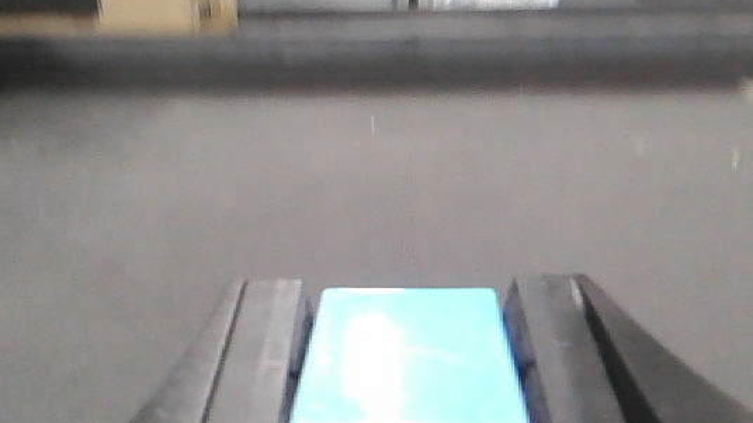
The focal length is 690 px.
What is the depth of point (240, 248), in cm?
59.3
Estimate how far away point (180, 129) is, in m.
0.800
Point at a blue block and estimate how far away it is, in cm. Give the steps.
Pixel: (409, 408)
Opposite edges: (297, 393), (520, 393)
Size in the image = 520 − 297 = 223 px
Real size ≈ 2.7 cm
Depth = focal length × real size / size in the image = 690 × 2.7 / 223 = 8.4 cm
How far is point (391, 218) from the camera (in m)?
0.631
